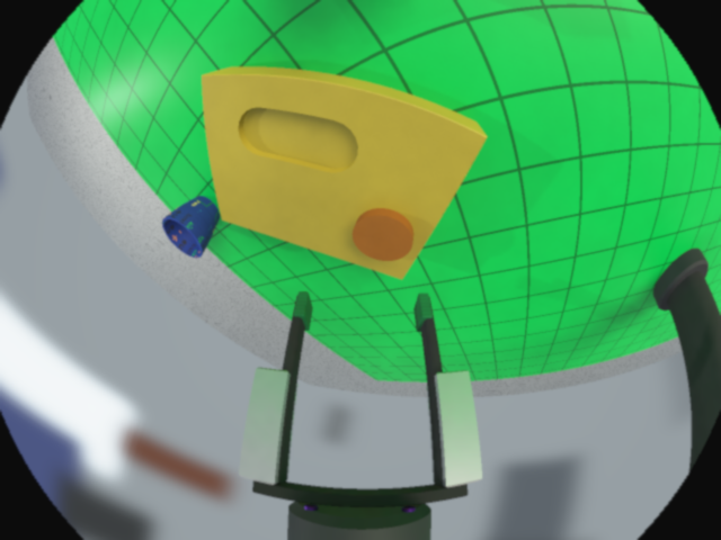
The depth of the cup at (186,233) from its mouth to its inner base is 4.0 cm.
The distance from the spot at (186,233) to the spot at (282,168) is 15.3 cm.
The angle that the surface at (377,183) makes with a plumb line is 90°.
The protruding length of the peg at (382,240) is 0.7 cm.
